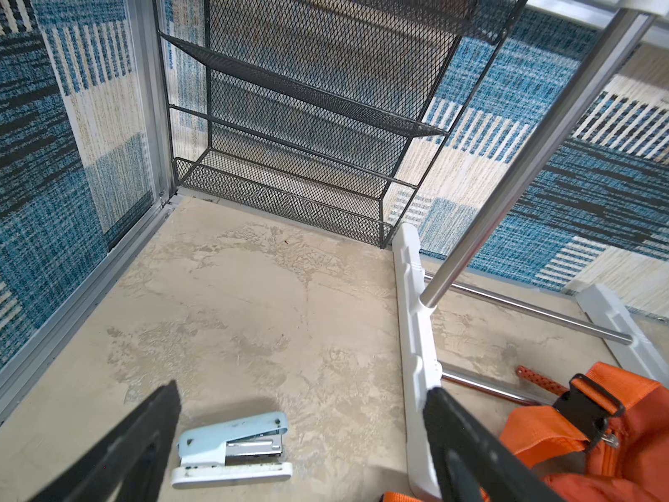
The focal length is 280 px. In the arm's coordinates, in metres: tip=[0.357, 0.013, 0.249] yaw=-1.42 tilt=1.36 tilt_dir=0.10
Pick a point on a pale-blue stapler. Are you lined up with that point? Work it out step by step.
Pale-blue stapler: pixel (234, 443)
Spot straight below the gripper: below the image
Error right in the image: about -0.019 m
Error up in the image: about 0.050 m
Image right, in the arm's axes = (cos(yaw), sin(yaw)) = (cos(-1.42), sin(-1.42)) = (0.150, -0.989)
Image up, in the arm's axes = (-sin(yaw), cos(yaw)) = (0.989, 0.150)
Move = error right * image right + error up * image up = -0.019 * (0.150, -0.989) + 0.050 * (0.989, 0.150) = (0.047, 0.026) m
New position = tip + move = (0.357, 0.013) + (0.047, 0.026) = (0.404, 0.039) m
Distance to move = sqrt(0.047^2 + 0.026^2) = 0.054 m
Lined up (within 0.02 m)? 0.054 >= 0.02, so no
